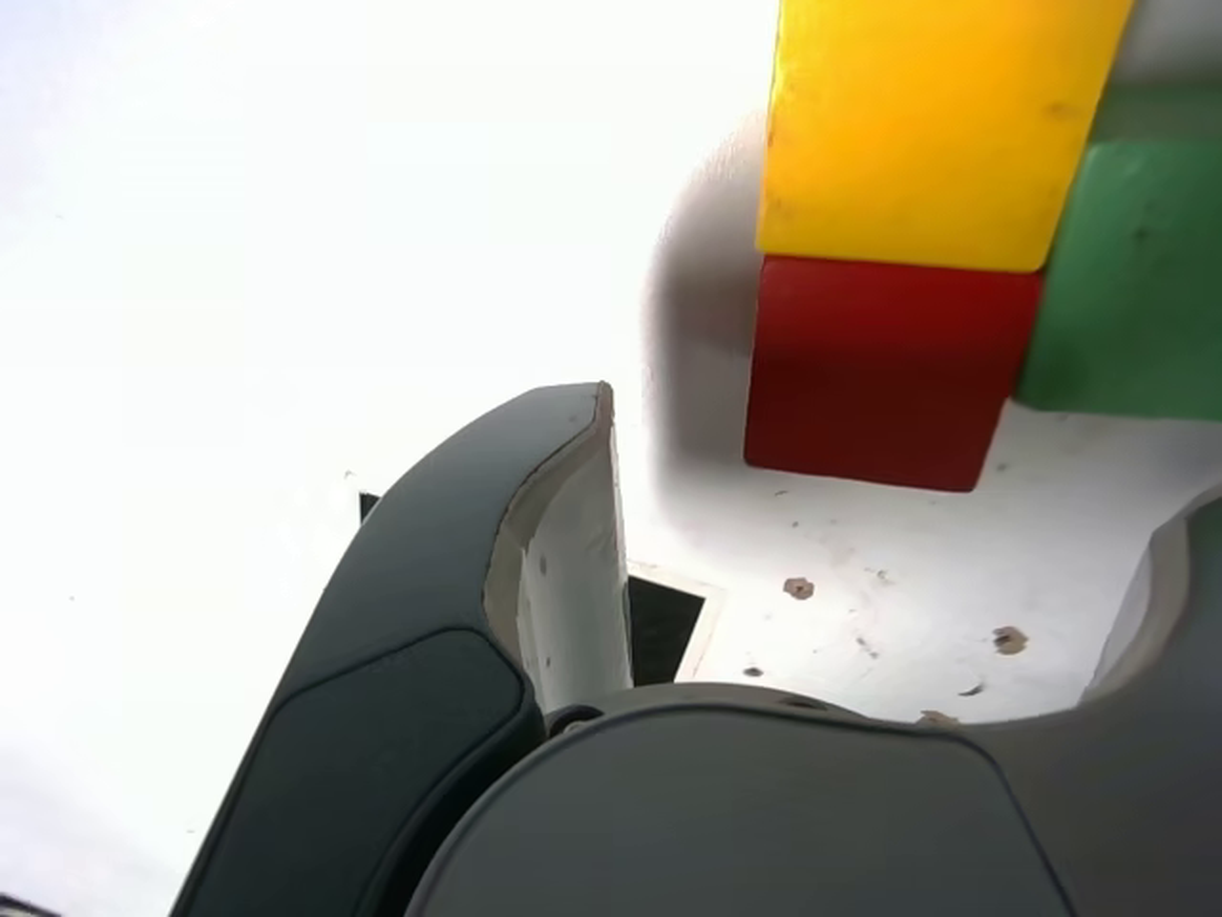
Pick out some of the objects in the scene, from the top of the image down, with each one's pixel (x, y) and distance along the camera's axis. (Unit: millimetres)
- yellow block: [925, 132], 97 mm
- green block: [1129, 321], 106 mm
- red block: [884, 373], 118 mm

